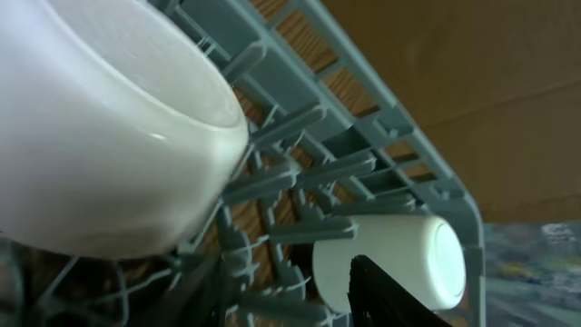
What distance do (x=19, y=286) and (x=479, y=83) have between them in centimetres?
42.4

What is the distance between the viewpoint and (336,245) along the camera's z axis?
0.22 m

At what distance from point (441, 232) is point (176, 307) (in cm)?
18.5

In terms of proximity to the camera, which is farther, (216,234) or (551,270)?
(551,270)

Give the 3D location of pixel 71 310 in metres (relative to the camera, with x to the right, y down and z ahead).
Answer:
(-0.106, 0.072, 0.143)

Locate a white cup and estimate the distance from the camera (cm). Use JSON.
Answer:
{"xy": [398, 259], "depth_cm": 18.9}

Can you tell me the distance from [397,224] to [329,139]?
0.11 metres

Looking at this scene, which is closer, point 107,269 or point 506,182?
point 107,269

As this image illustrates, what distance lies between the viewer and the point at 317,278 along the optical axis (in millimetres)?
218

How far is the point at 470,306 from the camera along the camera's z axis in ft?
0.81

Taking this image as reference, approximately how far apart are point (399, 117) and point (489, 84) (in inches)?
6.76

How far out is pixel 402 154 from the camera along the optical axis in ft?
0.88

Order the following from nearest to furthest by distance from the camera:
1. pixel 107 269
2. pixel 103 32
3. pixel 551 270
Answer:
pixel 103 32 < pixel 107 269 < pixel 551 270

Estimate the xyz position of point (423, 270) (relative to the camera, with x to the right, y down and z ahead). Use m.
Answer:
(0.084, 0.066, 0.180)

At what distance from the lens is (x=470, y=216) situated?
0.29 meters

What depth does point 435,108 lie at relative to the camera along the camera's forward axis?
0.38 metres

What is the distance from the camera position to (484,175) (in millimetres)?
413

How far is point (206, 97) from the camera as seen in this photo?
0.13 meters
